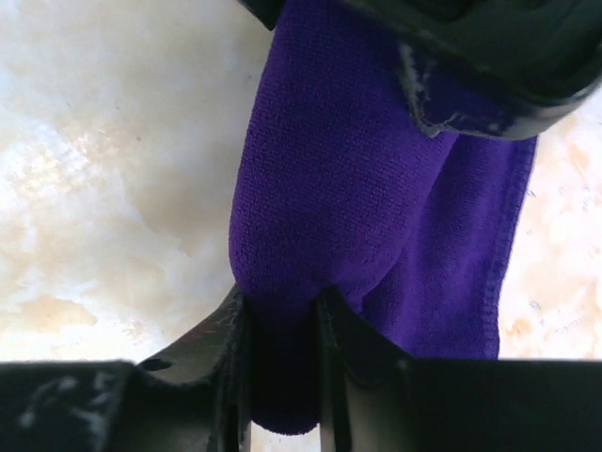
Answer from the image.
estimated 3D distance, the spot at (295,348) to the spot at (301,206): 4.4 cm
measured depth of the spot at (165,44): 13.1 cm
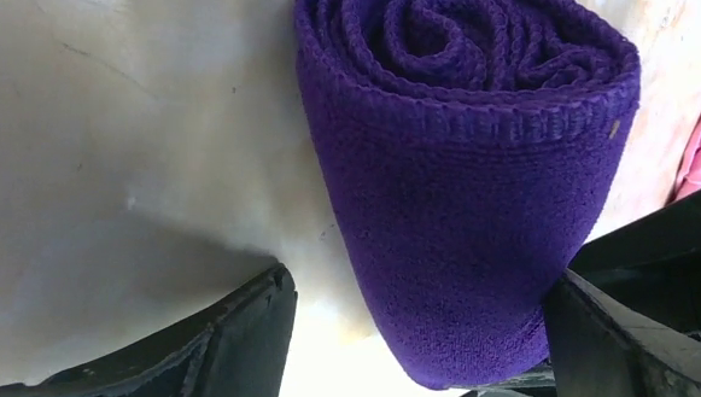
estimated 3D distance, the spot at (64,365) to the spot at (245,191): 5.4 cm
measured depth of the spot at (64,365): 11.9 cm
